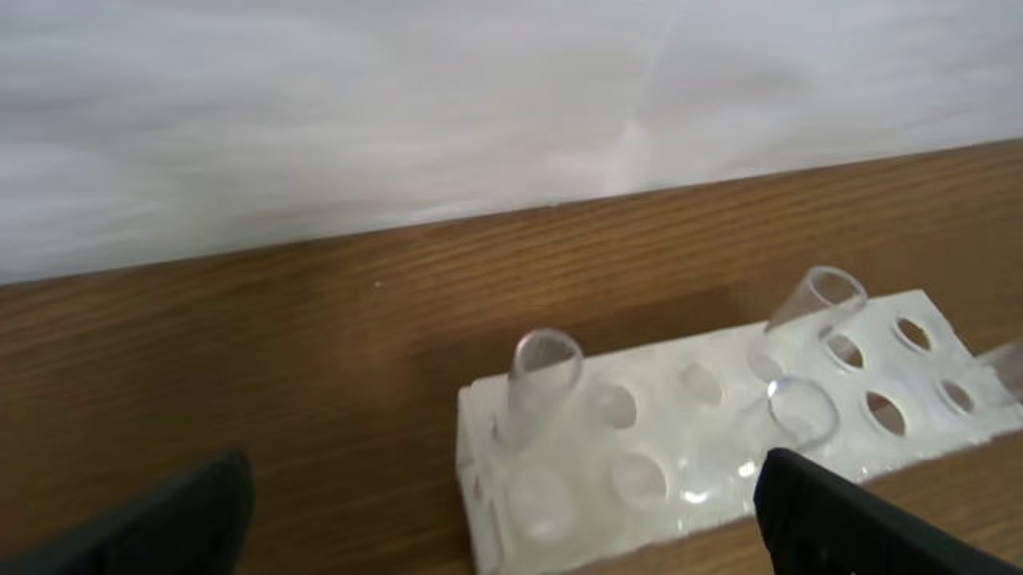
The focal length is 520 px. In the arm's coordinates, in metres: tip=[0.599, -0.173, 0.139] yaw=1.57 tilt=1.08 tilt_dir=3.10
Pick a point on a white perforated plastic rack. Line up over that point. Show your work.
White perforated plastic rack: at (702, 432)
Spot straight below the gripper: (487, 531)
Error right in the picture ~ 0.064 m
Error up in the picture ~ 0.031 m
Picture right, in the arm's axes = (cos(yaw), sin(yaw)) = (cos(1.57), sin(1.57)) = (0.001, 1.000)
Picture up, in the arm's axes = (-sin(yaw), cos(yaw)) = (-1.000, 0.001)
Move = error right * picture right + error up * picture up = 0.064 * (0.001, 1.000) + 0.031 * (-1.000, 0.001) = (-0.031, 0.064) m
Target = tip + move = (0.599, -0.173) + (-0.031, 0.064) = (0.568, -0.109) m
Distance to move = sqrt((-0.031)**2 + 0.064**2) = 0.071 m
Lined up before moving (within 0.02 m)? 0.071 >= 0.02, so no
